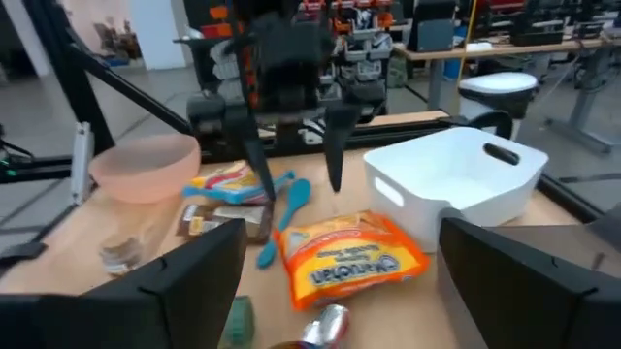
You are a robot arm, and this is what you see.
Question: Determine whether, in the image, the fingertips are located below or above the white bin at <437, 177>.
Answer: below

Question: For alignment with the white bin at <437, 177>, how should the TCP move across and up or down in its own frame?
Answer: right by 18.3 cm; down by 11.7 cm

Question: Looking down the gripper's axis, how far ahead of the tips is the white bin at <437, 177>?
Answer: 36.0 cm

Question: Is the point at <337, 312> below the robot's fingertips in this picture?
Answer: yes

